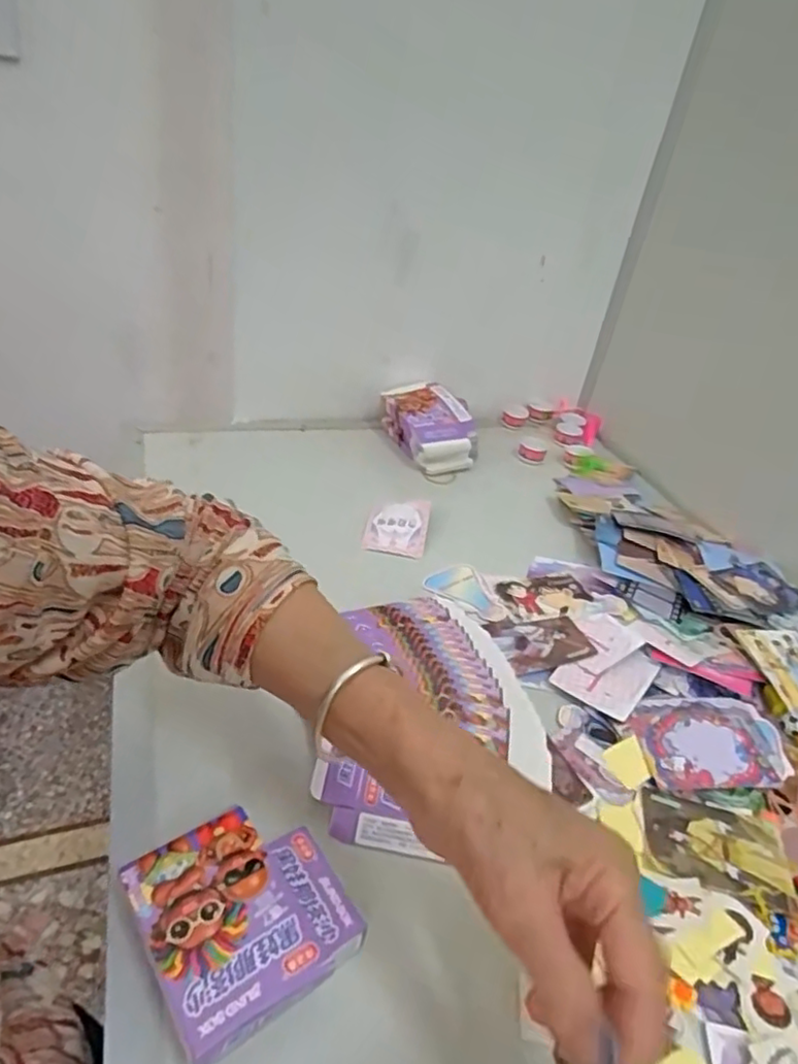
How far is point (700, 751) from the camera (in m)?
0.465
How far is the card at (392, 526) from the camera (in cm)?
65.0
